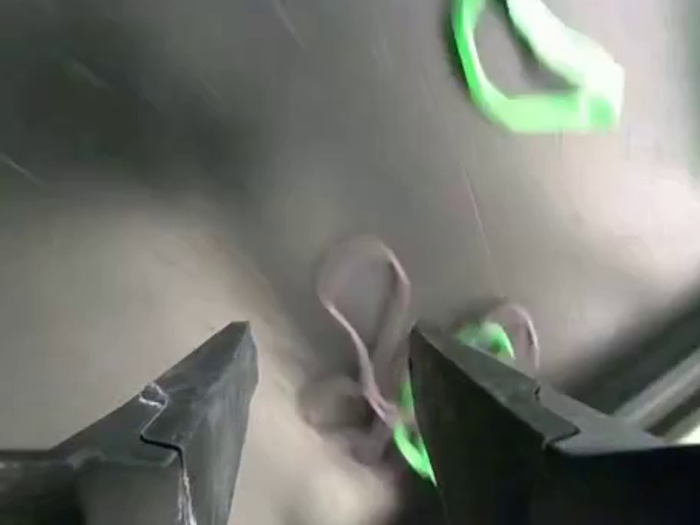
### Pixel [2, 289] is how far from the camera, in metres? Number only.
0.141

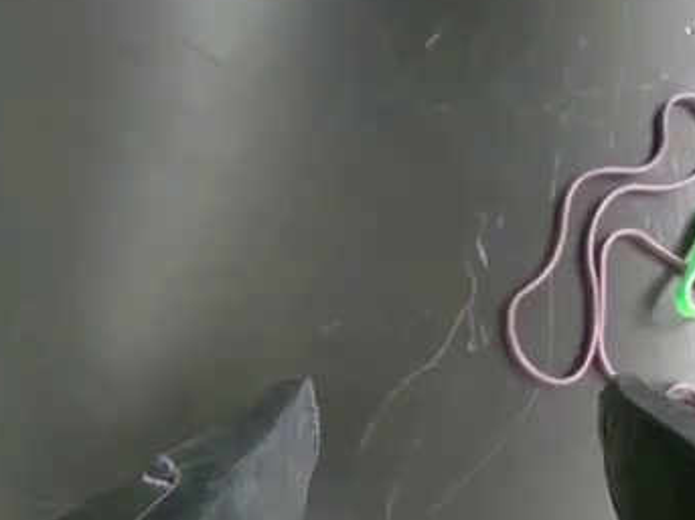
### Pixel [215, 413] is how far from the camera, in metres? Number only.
0.196

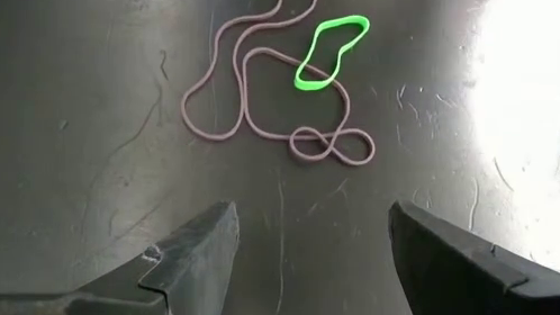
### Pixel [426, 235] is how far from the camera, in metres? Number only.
0.083

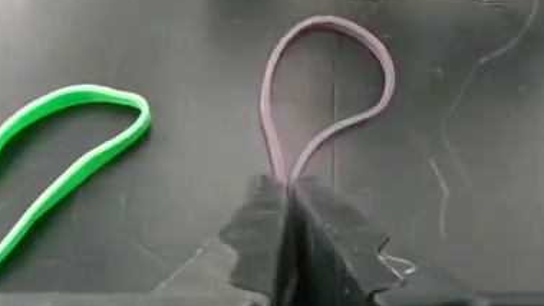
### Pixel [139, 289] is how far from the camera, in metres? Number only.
0.077

